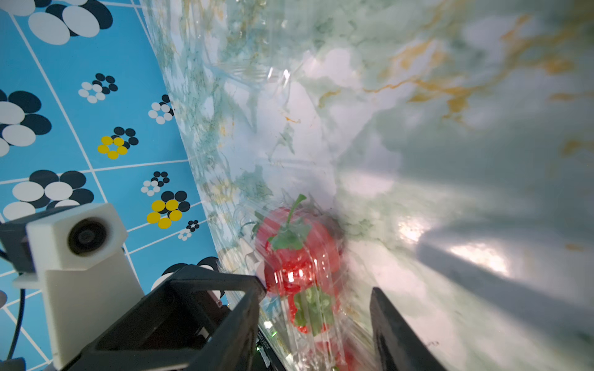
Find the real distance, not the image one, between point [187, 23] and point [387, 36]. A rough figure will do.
26 centimetres

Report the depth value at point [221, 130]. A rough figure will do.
25 centimetres

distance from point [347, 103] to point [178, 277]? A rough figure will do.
17 centimetres

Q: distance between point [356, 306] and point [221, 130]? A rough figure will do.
22 centimetres

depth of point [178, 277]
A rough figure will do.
16 centimetres

